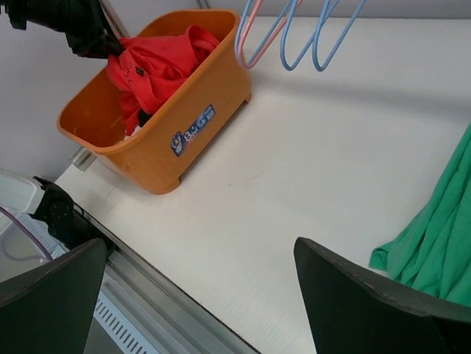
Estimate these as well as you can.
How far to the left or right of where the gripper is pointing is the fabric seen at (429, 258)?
Close to 24.8 cm right.
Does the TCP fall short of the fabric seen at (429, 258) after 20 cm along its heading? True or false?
False
